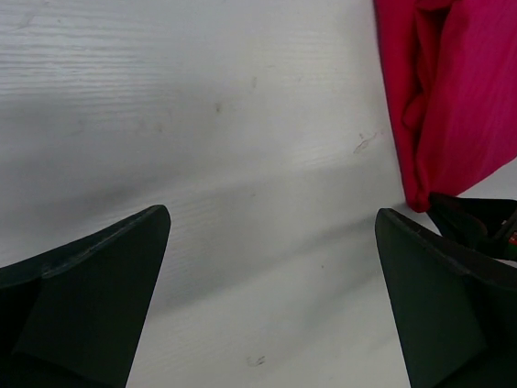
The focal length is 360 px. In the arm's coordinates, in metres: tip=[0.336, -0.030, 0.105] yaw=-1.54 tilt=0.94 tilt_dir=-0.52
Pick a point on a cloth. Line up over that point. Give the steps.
Cloth: at (468, 18)
Spot straight below the gripper: (194, 187)
Offset right in the picture ≈ 0.170 m
Offset up in the picture ≈ 0.112 m
Picture right, in the arm's axes = (cos(yaw), sin(yaw)) = (cos(-1.54), sin(-1.54)) = (0.031, -1.000)
Picture up, in the arm's axes = (-sin(yaw), cos(yaw)) = (1.000, 0.031)
Move = offset right * picture right + offset up * picture up = 0.170 * (0.031, -1.000) + 0.112 * (1.000, 0.031) = (0.117, -0.167) m
New position = tip + move = (0.336, -0.030) + (0.117, -0.167) = (0.453, -0.197) m
Length of the move = sqrt(0.117^2 + (-0.167)^2) = 0.204 m
Lined up before the move (within 0.02 m)? 0.204 >= 0.02, so no
